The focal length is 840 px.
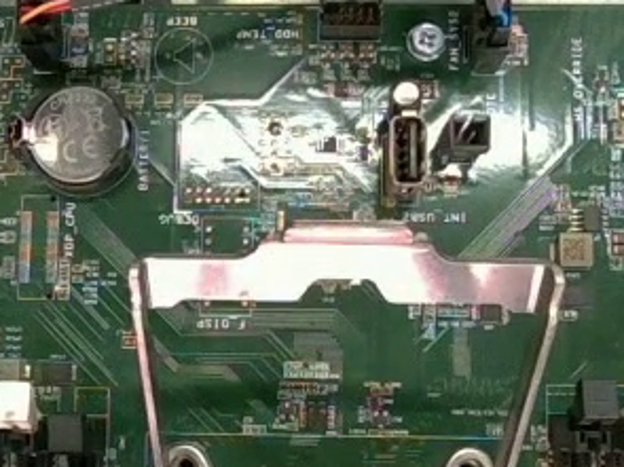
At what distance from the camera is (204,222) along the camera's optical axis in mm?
171

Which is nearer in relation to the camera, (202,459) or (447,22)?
(202,459)

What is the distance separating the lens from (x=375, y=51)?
180 mm

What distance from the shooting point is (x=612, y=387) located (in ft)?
0.487

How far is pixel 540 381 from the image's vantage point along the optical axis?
0.549ft

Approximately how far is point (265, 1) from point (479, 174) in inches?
2.47

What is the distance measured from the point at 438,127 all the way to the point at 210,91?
47mm

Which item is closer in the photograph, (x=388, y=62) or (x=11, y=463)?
(x=11, y=463)

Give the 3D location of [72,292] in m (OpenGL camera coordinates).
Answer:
(-0.048, -0.012, -0.167)

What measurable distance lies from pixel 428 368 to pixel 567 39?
0.074 m

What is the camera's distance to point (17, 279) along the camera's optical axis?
167mm

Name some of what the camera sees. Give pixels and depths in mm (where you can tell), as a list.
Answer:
- coin battery (79, 134): 168 mm
- cover (307, 271)

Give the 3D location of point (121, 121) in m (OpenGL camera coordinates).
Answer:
(-0.038, 0.022, -0.169)

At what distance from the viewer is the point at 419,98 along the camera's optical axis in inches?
6.51

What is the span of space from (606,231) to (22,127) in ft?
0.388

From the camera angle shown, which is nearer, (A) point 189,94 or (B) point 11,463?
(B) point 11,463

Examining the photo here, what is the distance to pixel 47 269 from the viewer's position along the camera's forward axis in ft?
0.551

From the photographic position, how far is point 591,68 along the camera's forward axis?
18.0 centimetres
